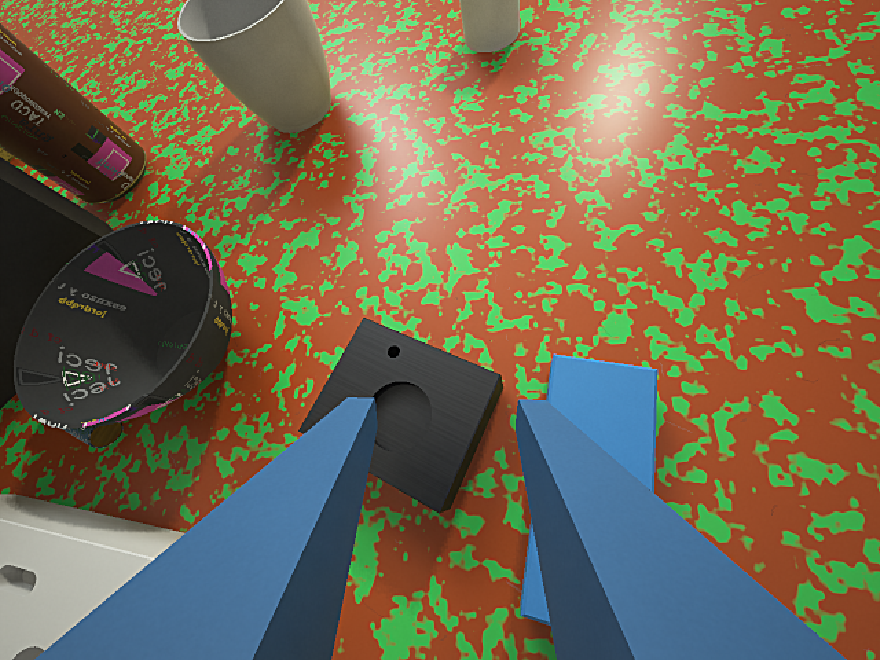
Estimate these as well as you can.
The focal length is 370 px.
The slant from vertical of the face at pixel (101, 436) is 0°.
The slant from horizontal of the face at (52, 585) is 0°.
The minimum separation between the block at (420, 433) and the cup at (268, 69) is 149 millimetres.
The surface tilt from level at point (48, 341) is 70°.
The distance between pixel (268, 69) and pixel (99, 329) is 157 millimetres.
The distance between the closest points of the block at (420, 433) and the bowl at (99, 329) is 48 millimetres.
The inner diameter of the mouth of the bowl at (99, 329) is 90 millimetres.
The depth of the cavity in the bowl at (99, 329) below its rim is 41 millimetres.
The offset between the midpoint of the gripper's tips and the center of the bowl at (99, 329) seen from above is 150 millimetres.
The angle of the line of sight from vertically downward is 25°.
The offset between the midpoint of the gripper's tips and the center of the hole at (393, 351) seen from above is 41 millimetres.
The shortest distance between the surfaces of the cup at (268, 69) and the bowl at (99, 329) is 91 millimetres.
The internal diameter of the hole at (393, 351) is 5 millimetres.
